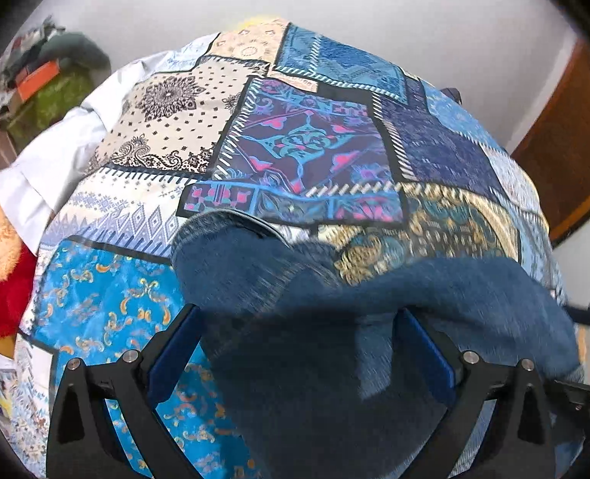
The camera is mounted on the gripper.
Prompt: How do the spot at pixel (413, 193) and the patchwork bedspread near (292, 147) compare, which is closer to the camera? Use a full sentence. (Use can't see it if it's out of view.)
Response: In this photo, of the spot at pixel (413, 193) and the patchwork bedspread near (292, 147), the one closer to the camera is the spot at pixel (413, 193).

